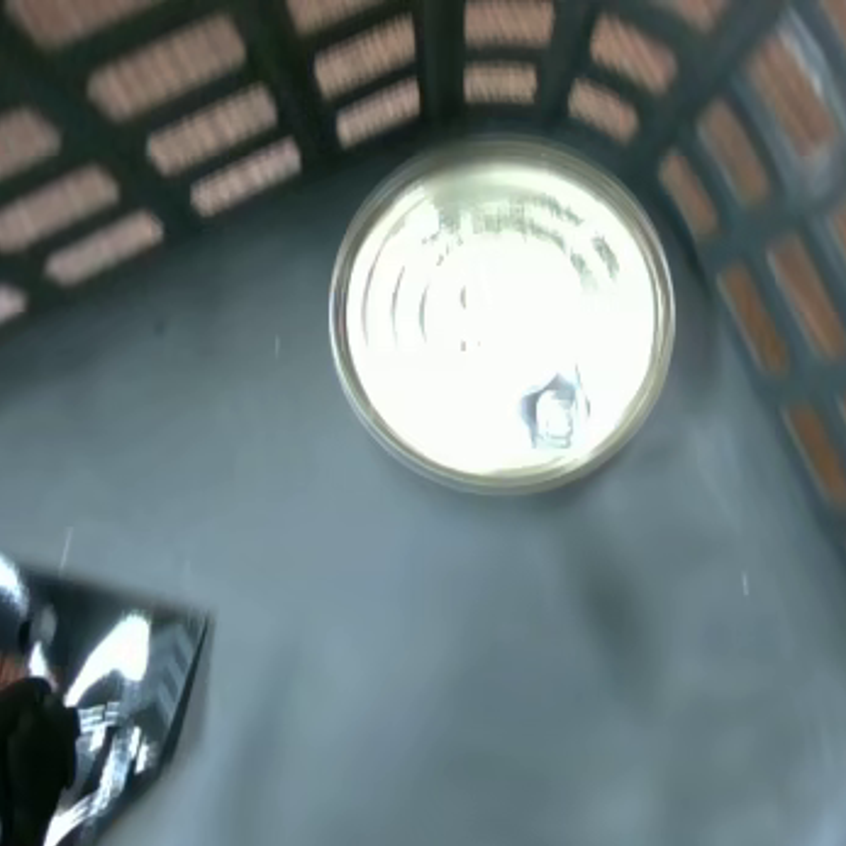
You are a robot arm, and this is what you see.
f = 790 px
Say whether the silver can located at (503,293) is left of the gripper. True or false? false
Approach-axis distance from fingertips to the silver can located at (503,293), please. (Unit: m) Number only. 0.123
